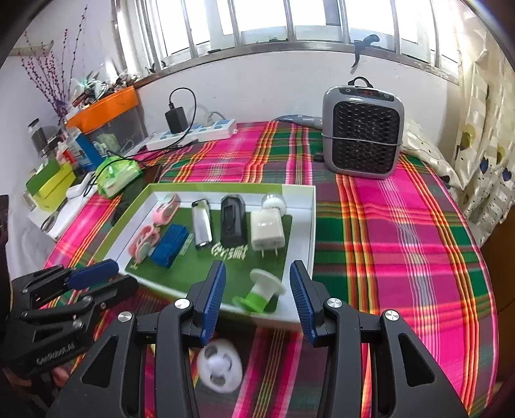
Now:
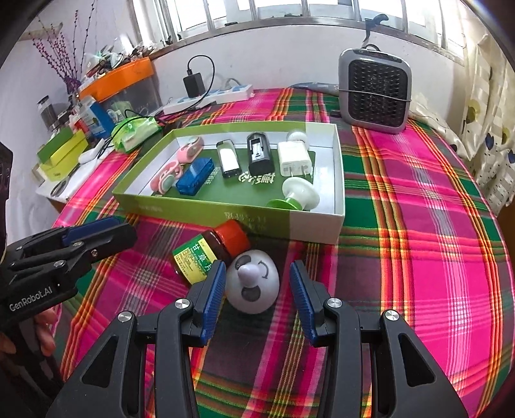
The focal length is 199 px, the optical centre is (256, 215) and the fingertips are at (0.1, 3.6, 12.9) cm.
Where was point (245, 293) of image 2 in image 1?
[213, 379]
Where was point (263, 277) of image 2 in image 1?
[227, 370]
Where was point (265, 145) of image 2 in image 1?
[237, 214]
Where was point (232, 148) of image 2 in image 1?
[207, 209]
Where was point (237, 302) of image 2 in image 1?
[207, 383]
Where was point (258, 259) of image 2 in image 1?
[223, 351]
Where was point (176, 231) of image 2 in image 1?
[155, 304]
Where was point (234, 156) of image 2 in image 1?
[207, 223]
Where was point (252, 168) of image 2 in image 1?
[223, 242]
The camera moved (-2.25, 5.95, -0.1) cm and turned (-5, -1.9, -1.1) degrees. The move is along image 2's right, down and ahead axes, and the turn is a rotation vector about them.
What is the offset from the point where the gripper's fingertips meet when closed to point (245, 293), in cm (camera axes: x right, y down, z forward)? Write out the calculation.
Match in image 1: (213, 379)
Lens distortion: too large to triangulate
Depth by eye ~ 11.6 cm
Right of the camera ~ -0.7 cm
Down from the camera ~ 4.8 cm
From the fingertips = (right, down, depth) - fingertips = (-0.7, 4.8, 11.6) - (0.1, 3.6, 12.9) = (-0.8, 1.2, -1.3) cm
Would closing now pinch that exact spot? yes
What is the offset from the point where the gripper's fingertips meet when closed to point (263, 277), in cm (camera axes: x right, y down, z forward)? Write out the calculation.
Match in image 1: (227, 370)
Lens distortion: too large to triangulate
Depth by eye ~ 11.7 cm
Right of the camera ~ 0.5 cm
Down from the camera ~ 3.8 cm
From the fingertips = (right, down, depth) - fingertips = (0.5, 3.8, 11.7) - (0.1, 3.6, 12.9) = (0.4, 0.2, -1.2) cm
Would closing now pinch that exact spot? yes
